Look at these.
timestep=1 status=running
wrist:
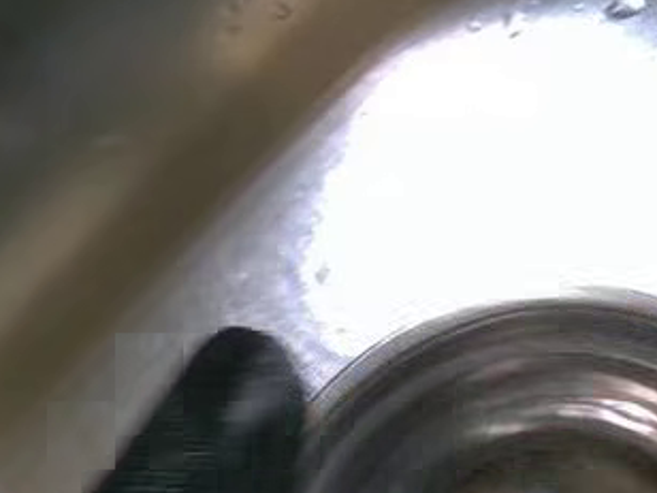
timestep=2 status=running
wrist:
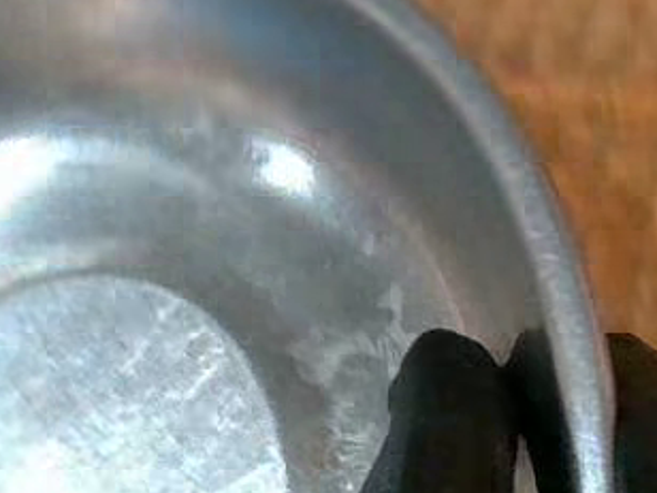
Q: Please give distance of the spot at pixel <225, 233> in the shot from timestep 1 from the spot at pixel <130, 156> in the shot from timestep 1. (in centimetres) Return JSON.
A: {"answer_cm": 3.4}
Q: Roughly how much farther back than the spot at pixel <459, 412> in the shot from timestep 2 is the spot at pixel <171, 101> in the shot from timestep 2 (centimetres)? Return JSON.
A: {"answer_cm": 7.1}
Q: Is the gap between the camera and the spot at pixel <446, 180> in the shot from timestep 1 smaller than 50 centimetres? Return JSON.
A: {"answer": true}
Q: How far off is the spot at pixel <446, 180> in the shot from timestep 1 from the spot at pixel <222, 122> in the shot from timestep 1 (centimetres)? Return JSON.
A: {"answer_cm": 6.6}
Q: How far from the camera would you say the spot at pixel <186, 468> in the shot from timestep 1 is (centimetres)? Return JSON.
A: {"answer_cm": 7.1}
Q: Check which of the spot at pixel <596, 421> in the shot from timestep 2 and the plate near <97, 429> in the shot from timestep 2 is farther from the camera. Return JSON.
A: {"answer": "plate near <97, 429> in the shot from timestep 2"}
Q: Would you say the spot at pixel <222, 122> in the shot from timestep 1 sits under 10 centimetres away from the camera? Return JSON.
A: {"answer": false}
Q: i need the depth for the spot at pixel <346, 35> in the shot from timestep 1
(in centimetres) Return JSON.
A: {"answer_cm": 25.2}
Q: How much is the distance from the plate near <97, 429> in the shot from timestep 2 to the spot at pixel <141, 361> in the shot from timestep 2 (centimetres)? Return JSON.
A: {"answer_cm": 1.2}
